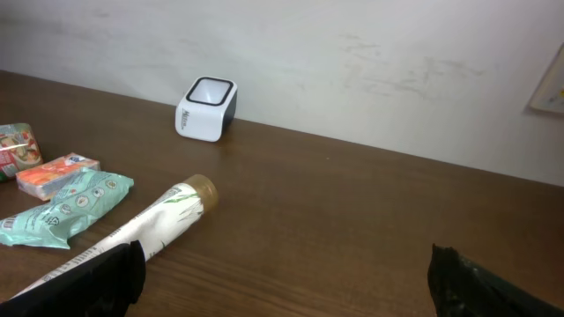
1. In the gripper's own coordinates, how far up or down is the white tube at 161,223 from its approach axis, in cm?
down 10.7 cm
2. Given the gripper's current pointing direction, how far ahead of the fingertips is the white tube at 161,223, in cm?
~16.0 cm
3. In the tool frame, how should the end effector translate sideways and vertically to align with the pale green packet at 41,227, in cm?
left 20.0 cm, down 8.0 cm
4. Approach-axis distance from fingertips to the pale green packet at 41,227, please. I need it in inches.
~4.6 in
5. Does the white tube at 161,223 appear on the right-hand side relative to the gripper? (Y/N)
N
